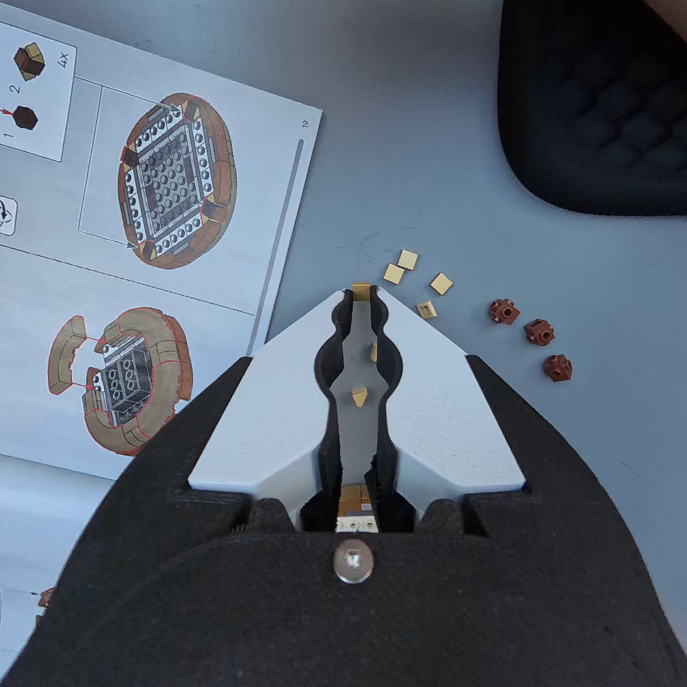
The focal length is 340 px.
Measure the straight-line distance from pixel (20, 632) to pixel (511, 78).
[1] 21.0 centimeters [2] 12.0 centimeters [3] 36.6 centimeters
3
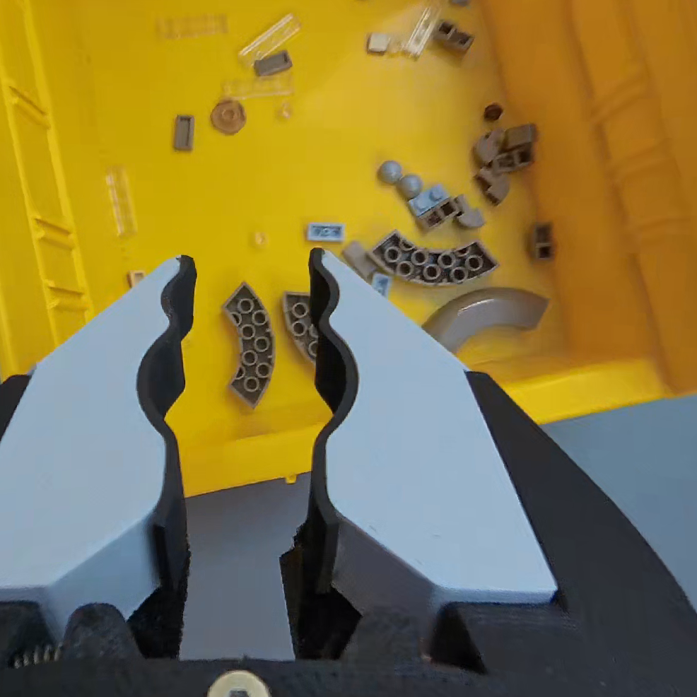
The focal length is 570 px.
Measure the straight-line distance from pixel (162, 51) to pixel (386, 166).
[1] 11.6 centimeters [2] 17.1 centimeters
1
